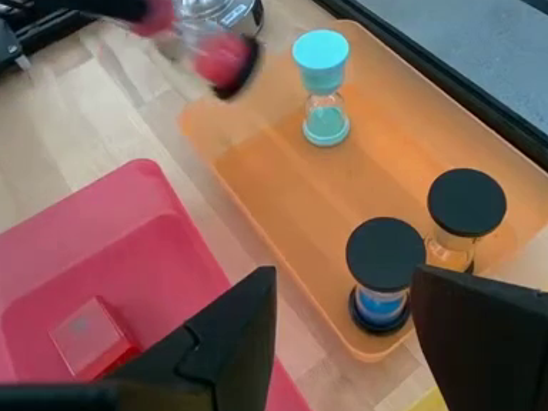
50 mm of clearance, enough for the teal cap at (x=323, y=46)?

Yes.

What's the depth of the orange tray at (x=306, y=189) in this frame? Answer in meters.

0.415 m from the camera.

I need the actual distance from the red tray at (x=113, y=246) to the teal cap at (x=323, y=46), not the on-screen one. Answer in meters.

About 0.245 m, straight-line.

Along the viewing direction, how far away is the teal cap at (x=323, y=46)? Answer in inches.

Estimated at 14.3 in.

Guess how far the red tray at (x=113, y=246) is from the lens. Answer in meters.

Around 0.402 m.

